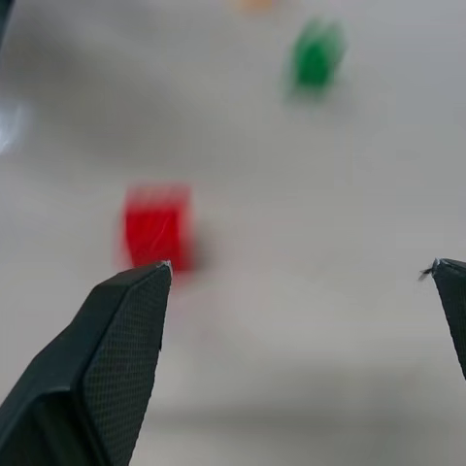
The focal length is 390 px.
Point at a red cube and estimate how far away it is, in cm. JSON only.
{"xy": [156, 209], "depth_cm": 17.5}
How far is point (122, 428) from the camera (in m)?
0.068
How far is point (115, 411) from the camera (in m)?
0.065
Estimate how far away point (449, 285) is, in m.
0.092
